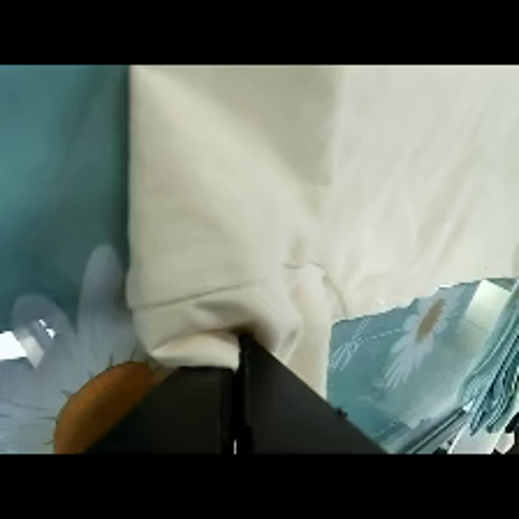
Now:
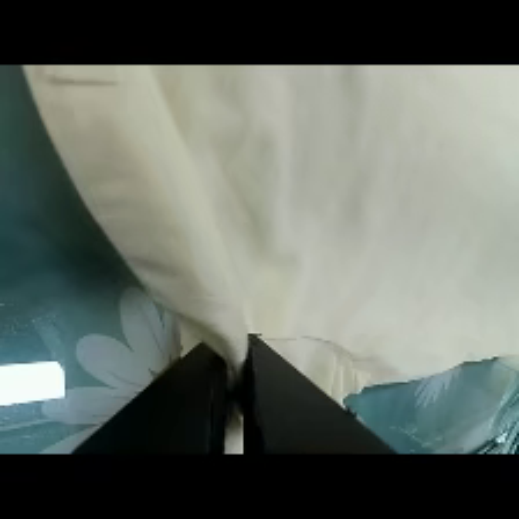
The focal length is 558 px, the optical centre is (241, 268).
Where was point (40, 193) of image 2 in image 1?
out of view
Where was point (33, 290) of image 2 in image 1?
out of view
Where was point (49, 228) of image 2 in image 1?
out of view
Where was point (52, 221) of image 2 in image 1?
out of view
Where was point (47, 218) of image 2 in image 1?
out of view
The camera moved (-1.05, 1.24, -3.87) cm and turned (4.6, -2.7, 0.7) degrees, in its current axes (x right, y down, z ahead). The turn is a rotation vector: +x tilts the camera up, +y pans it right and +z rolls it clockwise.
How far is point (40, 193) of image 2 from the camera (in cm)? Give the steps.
Same point in image 1: out of view, so can't triangulate
Depth by eye ~ 14.4 cm
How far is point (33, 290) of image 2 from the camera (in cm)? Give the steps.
Same point in image 1: out of view, so can't triangulate
Depth by eye ~ 15.5 cm
